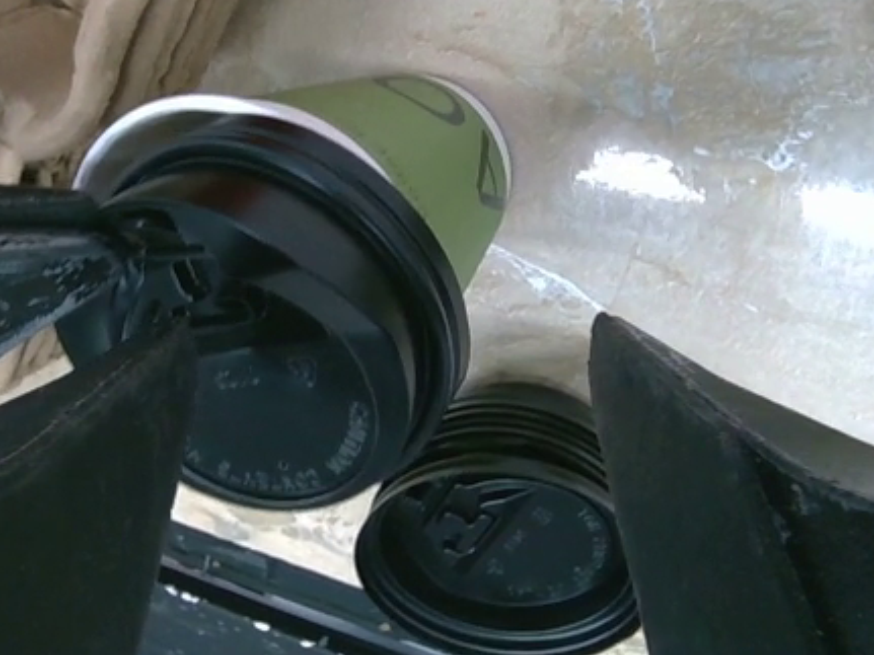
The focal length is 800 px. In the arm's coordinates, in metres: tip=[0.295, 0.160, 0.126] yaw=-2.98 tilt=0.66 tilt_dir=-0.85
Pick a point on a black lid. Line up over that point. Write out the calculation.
Black lid: at (329, 315)
Spot straight below the gripper: (389, 333)
Gap right in the picture ~ -0.007 m
Gap up in the picture ~ 0.007 m
Picture right, in the arm's axes = (cos(yaw), sin(yaw)) = (cos(-2.98), sin(-2.98)) = (-0.987, -0.161)
Picture up, in the arm's axes = (-sin(yaw), cos(yaw)) = (0.161, -0.987)
Move = gap right * picture right + gap up * picture up = -0.007 * (-0.987, -0.161) + 0.007 * (0.161, -0.987) = (0.008, -0.006) m
Goal = tip + move = (0.295, 0.160) + (0.008, -0.006) = (0.303, 0.154) m
Length of the move = sqrt(0.008**2 + (-0.006)**2) = 0.010 m
Lined up to begin with (within 0.02 m)? 0.010 < 0.02, so yes
